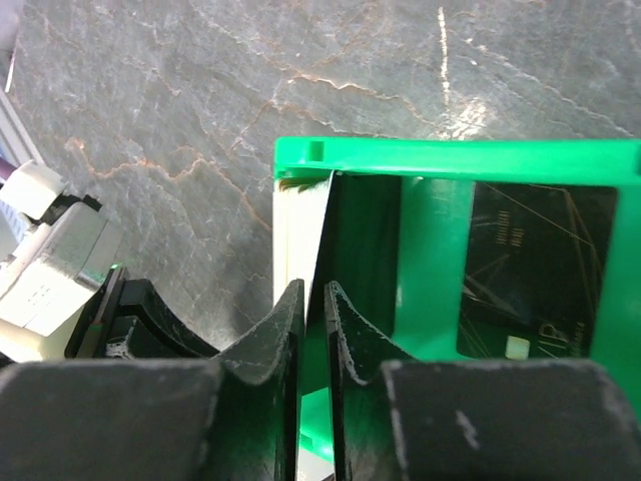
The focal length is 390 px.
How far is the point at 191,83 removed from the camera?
26.9cm

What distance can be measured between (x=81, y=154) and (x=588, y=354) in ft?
1.347

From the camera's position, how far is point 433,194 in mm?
183

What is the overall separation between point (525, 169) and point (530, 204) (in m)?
0.078

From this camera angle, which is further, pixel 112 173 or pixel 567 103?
pixel 112 173

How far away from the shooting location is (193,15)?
0.845 feet

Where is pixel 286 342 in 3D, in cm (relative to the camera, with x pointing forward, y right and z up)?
(8.8, -0.7, -2.2)

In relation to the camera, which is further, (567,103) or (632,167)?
(567,103)

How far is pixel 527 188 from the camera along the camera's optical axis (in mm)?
160

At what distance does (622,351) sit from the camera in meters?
0.152

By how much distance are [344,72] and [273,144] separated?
60 millimetres

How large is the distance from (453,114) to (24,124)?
45.1 centimetres

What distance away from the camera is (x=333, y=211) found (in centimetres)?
14.5

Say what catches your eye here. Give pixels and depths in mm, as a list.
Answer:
- green bin (451, 155): 102 mm
- white card (297, 235): 149 mm

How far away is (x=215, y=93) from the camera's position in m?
0.258

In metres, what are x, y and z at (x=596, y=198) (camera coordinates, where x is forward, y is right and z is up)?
(0.148, 0.106, 0.016)

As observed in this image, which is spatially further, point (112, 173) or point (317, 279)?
point (112, 173)

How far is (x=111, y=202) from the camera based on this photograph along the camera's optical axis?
0.349 metres
